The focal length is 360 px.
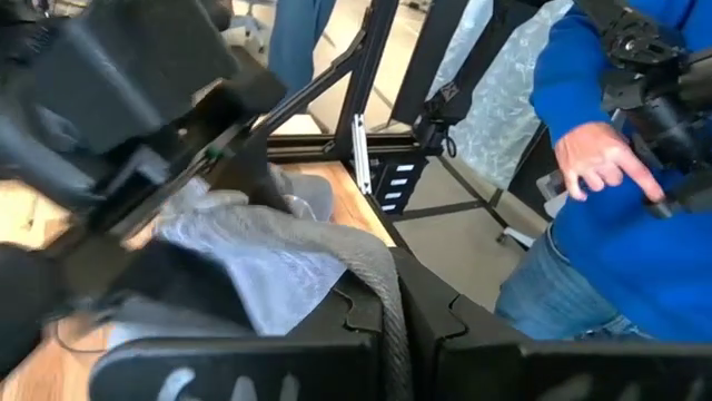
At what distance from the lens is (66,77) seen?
12.1 centimetres

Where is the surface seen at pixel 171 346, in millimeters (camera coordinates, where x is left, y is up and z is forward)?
(18, -14, 35)

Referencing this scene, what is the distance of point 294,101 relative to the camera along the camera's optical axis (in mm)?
620

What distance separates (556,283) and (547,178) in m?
1.185

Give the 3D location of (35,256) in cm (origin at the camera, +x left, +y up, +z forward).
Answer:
(10.3, -1.7, 11.3)

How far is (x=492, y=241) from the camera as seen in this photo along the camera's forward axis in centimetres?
216.7

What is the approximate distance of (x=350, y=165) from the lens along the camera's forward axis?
0.761 metres

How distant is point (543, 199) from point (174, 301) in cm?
254.0

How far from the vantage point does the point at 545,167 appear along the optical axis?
2259mm

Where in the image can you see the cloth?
(267, 262)

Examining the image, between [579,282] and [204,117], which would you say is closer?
[204,117]

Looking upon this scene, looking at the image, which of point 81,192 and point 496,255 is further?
point 496,255

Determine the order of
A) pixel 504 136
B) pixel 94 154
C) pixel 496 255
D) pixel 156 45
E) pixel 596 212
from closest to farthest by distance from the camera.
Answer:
pixel 156 45
pixel 94 154
pixel 596 212
pixel 496 255
pixel 504 136

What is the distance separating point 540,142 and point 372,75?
1955mm

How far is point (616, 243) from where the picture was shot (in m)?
0.627

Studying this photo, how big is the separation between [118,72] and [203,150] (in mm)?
60

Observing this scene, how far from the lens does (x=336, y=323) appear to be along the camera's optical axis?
63mm

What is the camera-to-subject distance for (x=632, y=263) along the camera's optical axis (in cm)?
61.1
